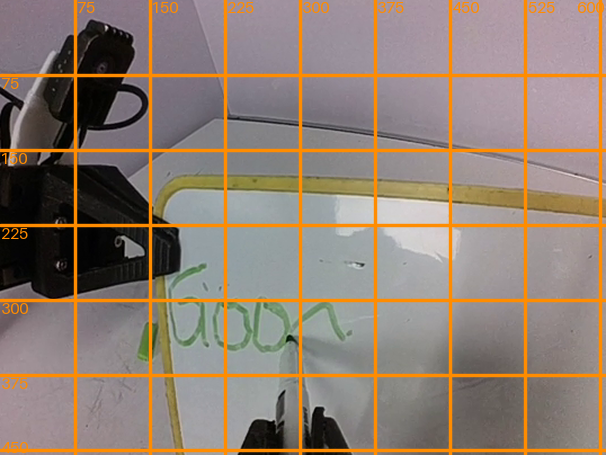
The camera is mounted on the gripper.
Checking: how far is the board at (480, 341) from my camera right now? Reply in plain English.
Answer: The board at (480, 341) sits about 5 inches away.
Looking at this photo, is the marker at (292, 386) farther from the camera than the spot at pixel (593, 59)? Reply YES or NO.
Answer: NO.
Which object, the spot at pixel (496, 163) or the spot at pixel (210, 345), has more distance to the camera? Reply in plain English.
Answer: The spot at pixel (496, 163) is further away.
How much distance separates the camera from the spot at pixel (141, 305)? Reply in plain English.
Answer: Roughly 16 inches.
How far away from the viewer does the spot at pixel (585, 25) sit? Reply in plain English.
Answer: About 13 inches.
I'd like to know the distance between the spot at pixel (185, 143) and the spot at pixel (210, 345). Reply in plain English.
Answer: It's about 25 inches.
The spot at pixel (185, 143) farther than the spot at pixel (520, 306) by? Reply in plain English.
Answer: It's 25 inches deeper.
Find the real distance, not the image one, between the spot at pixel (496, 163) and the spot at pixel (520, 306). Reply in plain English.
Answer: Straight line: 16 inches.
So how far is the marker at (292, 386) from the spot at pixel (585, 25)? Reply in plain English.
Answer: Around 20 inches, point to point.
